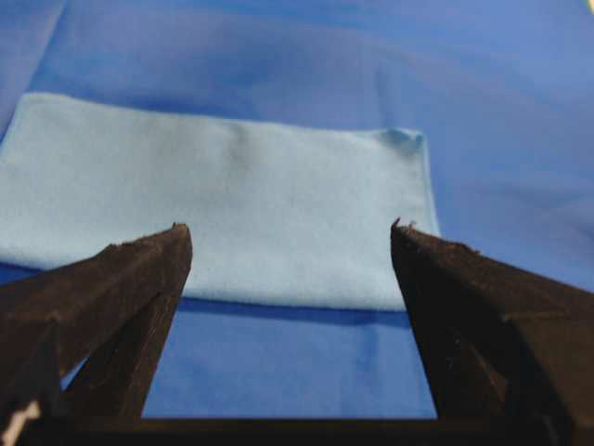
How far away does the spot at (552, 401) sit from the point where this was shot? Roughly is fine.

About 88 mm.

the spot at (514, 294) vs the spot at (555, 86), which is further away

The spot at (555, 86).

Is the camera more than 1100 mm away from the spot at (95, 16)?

No.

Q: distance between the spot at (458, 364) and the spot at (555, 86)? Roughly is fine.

About 460 mm.

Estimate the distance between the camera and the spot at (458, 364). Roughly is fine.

About 129 mm.

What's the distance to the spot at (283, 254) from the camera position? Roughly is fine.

About 374 mm.

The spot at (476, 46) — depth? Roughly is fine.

About 540 mm.

